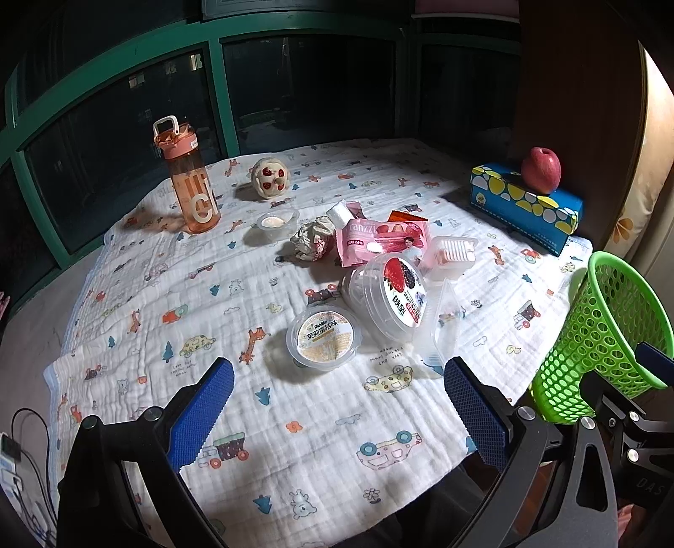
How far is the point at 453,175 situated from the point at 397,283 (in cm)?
50.1

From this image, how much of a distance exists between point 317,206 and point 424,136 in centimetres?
64.0

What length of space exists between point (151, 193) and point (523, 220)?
862 mm

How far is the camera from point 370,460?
182 mm

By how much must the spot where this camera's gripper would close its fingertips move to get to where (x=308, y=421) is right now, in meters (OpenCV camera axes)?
(-0.025, 0.089, 0.084)

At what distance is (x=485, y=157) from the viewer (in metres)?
0.636

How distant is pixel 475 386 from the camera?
83 millimetres

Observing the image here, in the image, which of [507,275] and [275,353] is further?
[507,275]

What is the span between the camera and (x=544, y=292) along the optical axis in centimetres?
28.9

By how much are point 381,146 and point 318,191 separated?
36.6 centimetres

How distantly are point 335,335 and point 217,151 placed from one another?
0.617 metres

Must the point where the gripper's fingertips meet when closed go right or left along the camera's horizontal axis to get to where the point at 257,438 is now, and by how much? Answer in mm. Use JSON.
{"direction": "left", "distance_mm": 73}

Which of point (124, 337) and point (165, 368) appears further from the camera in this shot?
point (124, 337)

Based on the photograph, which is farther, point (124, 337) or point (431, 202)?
point (431, 202)

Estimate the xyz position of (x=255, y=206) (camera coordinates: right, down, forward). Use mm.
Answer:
(-170, -168, 507)

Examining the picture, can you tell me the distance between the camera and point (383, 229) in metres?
0.336

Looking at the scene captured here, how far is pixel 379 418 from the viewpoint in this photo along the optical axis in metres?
0.210

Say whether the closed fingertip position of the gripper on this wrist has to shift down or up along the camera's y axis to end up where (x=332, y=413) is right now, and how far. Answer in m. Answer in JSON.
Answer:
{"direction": "down", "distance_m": 0.082}

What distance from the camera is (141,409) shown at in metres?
0.212

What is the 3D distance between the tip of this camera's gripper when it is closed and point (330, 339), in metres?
0.112

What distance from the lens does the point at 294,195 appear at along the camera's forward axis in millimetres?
527

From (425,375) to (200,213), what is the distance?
45.4 cm

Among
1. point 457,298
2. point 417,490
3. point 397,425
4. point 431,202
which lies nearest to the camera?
point 417,490

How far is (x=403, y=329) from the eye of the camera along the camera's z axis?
9.27 inches

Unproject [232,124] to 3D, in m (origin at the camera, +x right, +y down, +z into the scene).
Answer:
(-0.274, -0.426, 0.548)

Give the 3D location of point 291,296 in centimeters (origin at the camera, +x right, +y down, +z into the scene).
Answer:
(-5.6, 1.3, 32.6)

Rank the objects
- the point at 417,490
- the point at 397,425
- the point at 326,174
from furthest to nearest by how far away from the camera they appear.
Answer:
the point at 326,174 → the point at 397,425 → the point at 417,490
